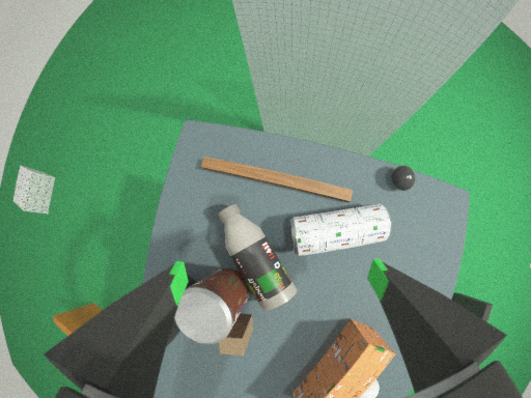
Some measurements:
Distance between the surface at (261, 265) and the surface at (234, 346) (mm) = 109 mm
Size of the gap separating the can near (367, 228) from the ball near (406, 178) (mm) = 43 mm
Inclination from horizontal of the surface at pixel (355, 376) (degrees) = 0°
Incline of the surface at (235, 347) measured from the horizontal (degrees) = 0°
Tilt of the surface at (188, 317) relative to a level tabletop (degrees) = 0°
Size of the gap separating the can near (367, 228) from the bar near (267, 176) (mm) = 12 mm
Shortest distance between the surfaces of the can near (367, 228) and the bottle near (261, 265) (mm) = 22 mm
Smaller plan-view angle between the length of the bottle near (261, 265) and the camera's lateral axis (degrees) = 60°
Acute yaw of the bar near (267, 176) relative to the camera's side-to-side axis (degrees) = 14°
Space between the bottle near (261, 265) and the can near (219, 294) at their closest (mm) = 5 mm
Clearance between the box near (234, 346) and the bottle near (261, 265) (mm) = 29 mm
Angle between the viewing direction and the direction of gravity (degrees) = 9°
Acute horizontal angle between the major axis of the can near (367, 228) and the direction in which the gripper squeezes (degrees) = 7°
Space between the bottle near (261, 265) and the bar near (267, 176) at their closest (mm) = 44 mm
